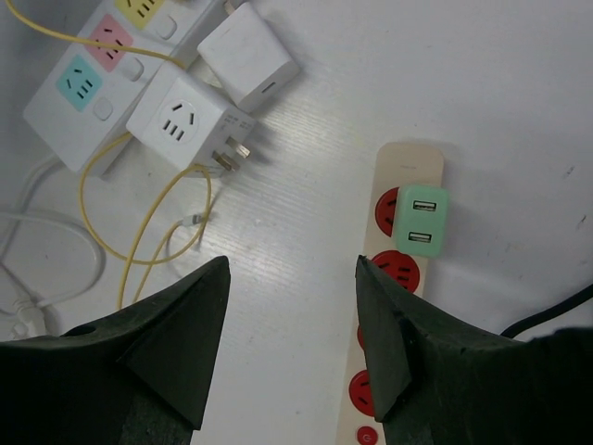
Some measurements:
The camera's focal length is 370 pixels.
**Question:** If I add a logo on one half, which half makes it overlap the power strip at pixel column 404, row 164, right or left?
A) left
B) right
**Answer:** B

**Question:** To slide the power strip toward the centre of the photo, which side of it should I push, right or left?
A) left
B) right
**Answer:** B

**Question:** Where would you grab the green adapter, its right or left side, to pull it out toward the nearest side edge of the image?
A) left
B) right
**Answer:** B

